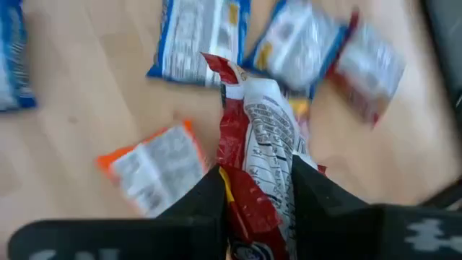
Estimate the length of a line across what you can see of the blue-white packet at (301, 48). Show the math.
Actual span: about 10.0 cm
Opposite edges: (266, 29), (330, 64)
Span in the image = sqrt((330 - 266)^2 + (64 - 29)^2) = 73 px
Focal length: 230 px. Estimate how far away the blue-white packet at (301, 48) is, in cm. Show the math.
Distance = focal length * actual span / span in the image = 230 * 10.0 / 73 = 31.5 cm
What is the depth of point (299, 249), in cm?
7.5
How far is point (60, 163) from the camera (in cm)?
27.1
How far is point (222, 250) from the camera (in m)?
0.070
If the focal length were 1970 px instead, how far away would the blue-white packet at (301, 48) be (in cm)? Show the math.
Distance = focal length * actual span / span in the image = 1970 * 10.0 / 73 = 269.9 cm
